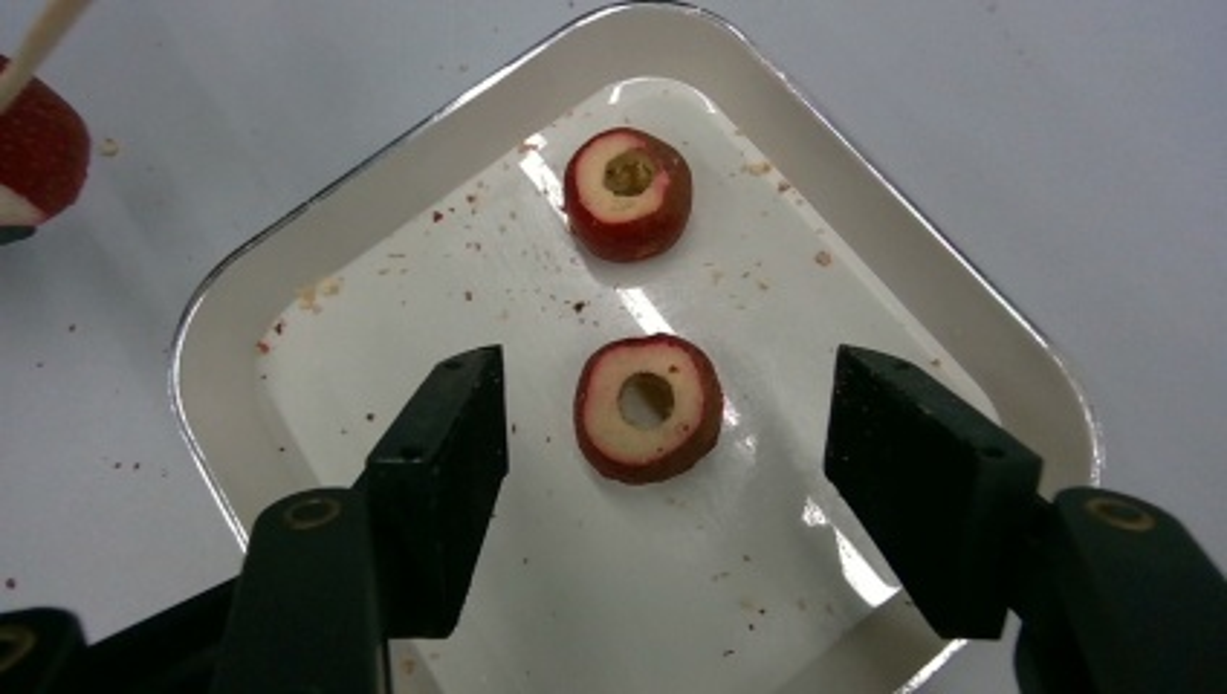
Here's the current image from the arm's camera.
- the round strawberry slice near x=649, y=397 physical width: 0.028 metres
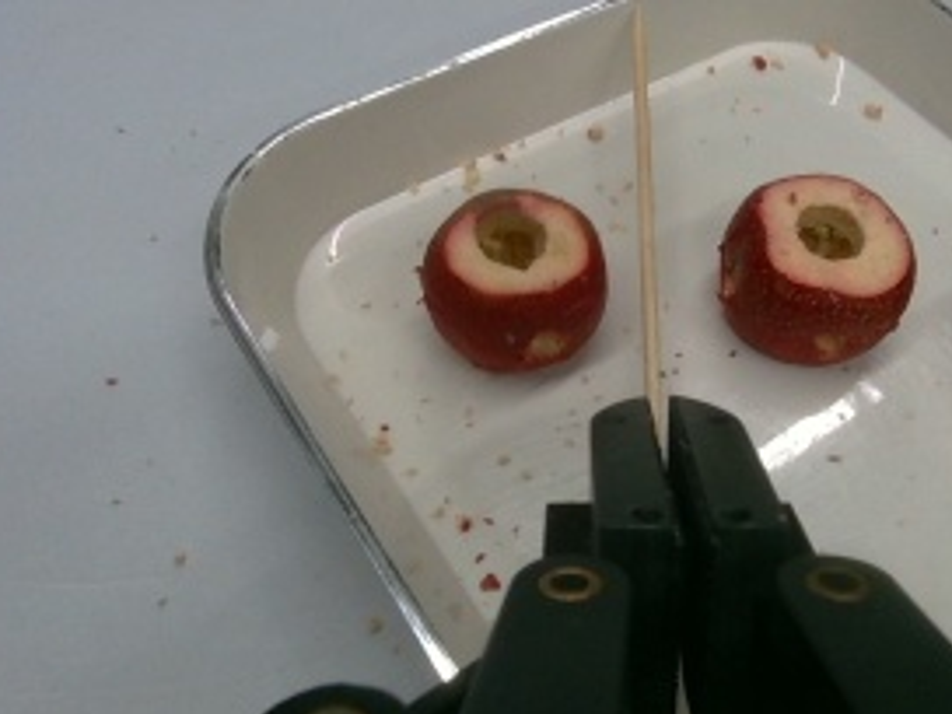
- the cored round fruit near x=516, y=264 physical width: 0.028 metres
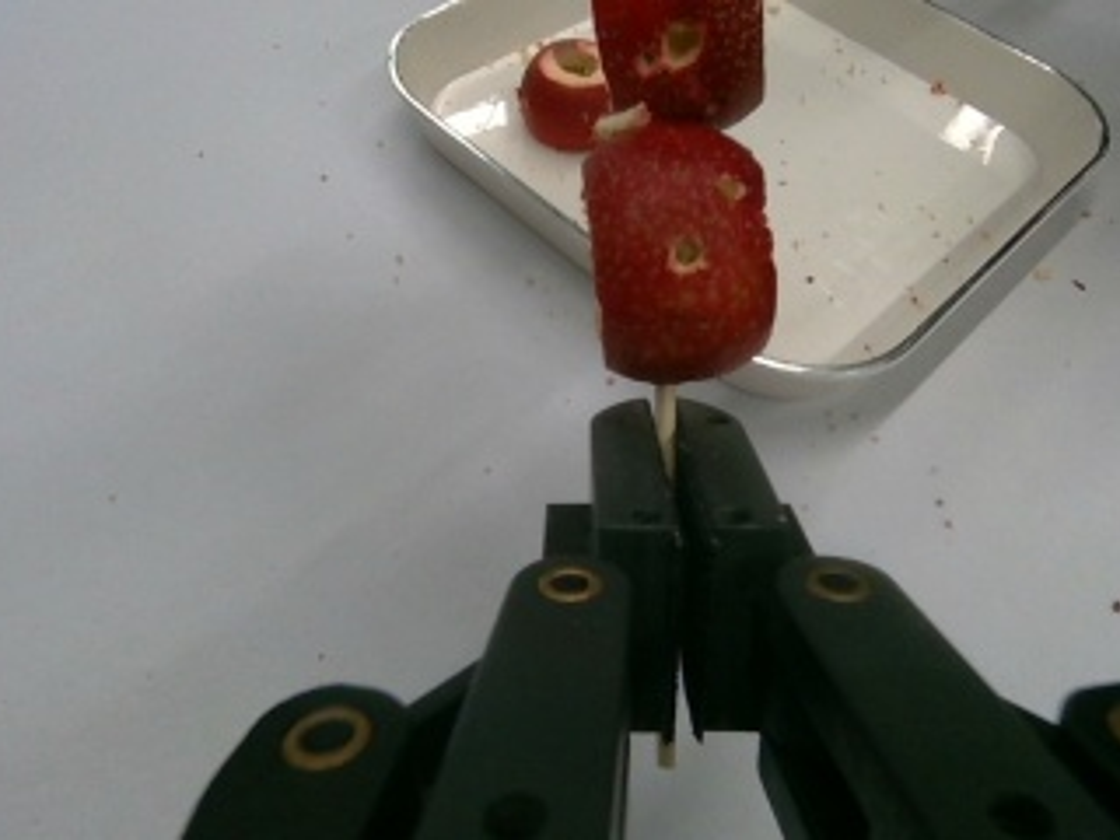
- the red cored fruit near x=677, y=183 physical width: 0.020 metres
